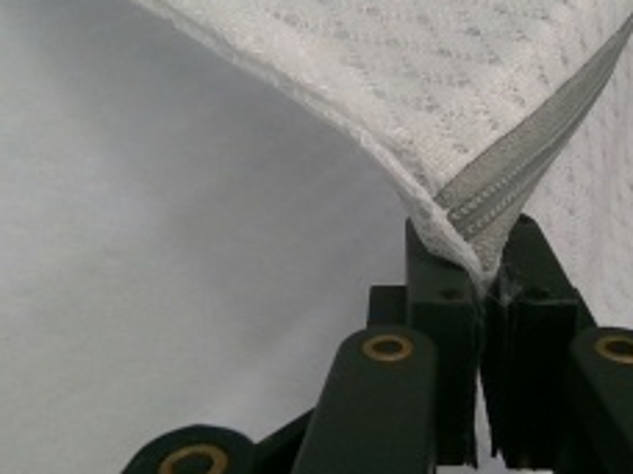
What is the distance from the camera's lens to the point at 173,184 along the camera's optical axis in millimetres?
132

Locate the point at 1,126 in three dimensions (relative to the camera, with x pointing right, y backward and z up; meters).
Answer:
(-0.060, -0.127, 0.022)

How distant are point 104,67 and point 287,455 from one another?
100mm

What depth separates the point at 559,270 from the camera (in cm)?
8.2

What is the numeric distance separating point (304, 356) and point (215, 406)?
0.020m

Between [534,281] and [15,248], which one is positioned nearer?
[534,281]

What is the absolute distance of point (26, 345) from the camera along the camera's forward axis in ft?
0.380

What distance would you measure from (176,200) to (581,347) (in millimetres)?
90

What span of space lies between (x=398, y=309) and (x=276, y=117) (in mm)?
70

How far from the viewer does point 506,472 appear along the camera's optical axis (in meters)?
0.133

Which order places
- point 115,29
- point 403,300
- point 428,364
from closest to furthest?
point 428,364, point 403,300, point 115,29

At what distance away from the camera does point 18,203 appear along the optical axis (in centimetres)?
12.3

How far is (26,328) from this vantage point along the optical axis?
0.117 metres

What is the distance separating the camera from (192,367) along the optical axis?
122 millimetres

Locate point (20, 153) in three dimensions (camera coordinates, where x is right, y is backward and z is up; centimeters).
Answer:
(-5.6, -12.6, 1.6)

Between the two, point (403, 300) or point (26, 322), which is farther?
point (26, 322)

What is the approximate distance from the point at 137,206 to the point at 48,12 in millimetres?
46

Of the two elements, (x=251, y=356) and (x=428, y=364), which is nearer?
(x=428, y=364)

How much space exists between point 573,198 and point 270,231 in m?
0.079

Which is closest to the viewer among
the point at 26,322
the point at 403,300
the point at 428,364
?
the point at 428,364

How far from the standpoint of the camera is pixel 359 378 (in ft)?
0.222

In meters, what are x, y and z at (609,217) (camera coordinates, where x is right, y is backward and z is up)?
(0.082, -0.159, 0.006)

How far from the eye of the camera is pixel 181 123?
137mm
